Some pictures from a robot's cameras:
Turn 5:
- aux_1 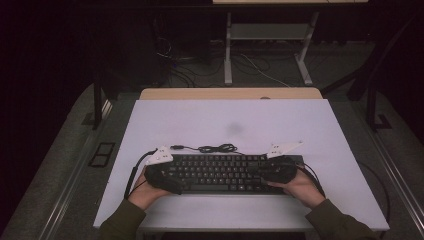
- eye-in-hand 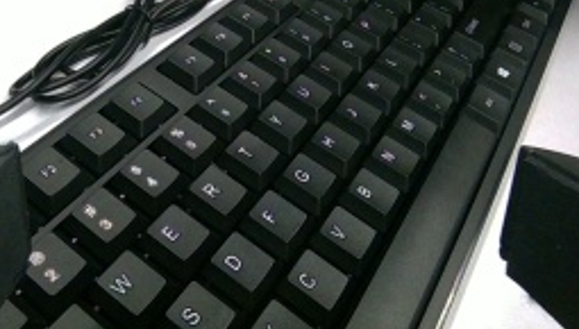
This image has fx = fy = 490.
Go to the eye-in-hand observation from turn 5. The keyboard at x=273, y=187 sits 16 centimetres from the camera.
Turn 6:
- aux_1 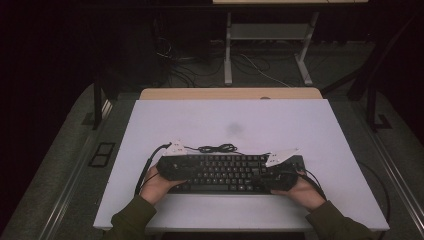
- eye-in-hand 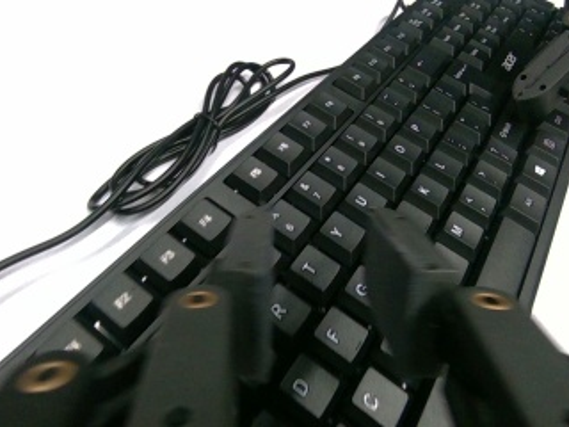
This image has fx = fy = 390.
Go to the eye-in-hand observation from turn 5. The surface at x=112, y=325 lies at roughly 12 centimetres from the camera.
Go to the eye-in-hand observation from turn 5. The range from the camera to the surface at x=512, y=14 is 26 centimetres.
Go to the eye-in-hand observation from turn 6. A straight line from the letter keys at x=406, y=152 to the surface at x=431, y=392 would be 10 centimetres long.
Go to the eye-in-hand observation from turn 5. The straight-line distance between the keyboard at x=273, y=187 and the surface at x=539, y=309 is 10 centimetres.
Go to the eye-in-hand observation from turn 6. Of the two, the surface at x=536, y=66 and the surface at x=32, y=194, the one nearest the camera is the surface at x=32, y=194.
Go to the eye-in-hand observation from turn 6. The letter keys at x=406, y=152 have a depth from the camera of 17 centimetres.
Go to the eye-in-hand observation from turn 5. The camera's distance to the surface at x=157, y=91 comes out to 17 centimetres.
